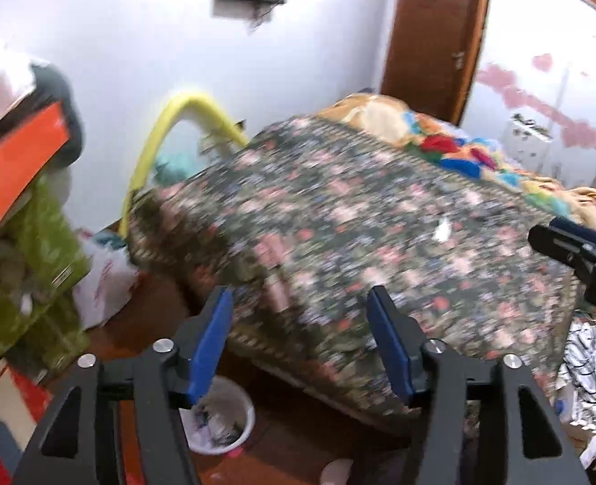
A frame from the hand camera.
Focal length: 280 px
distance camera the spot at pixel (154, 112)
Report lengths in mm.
~919 mm
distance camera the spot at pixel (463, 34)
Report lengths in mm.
~1742 mm
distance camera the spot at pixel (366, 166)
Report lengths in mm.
~698 mm
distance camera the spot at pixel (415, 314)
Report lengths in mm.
~392 mm
